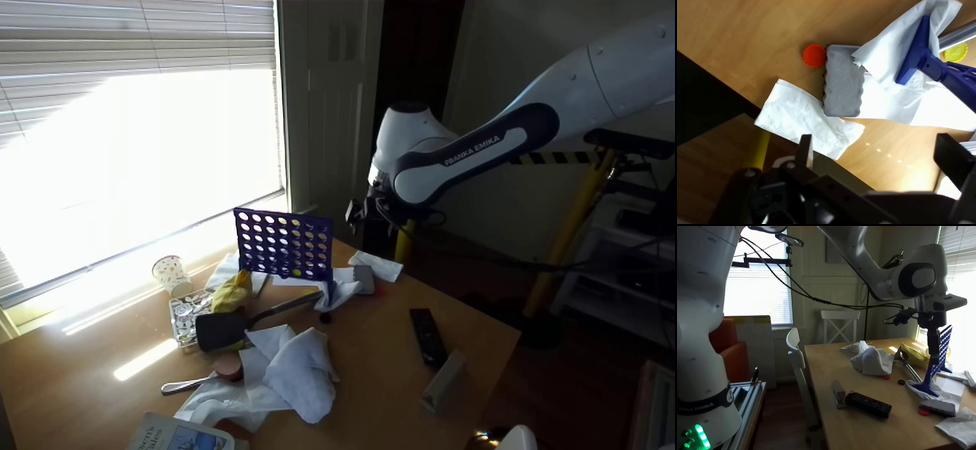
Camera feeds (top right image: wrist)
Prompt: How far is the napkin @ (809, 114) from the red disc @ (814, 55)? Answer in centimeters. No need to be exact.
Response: Approximately 10 centimeters

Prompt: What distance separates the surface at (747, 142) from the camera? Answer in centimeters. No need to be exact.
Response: Approximately 134 centimeters

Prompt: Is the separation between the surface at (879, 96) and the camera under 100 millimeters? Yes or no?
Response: No

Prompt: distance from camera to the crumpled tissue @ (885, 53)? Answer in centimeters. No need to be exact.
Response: Approximately 31 centimeters

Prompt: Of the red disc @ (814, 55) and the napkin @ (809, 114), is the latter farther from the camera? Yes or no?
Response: Yes

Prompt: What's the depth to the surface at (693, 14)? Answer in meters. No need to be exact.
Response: Approximately 0.28 meters

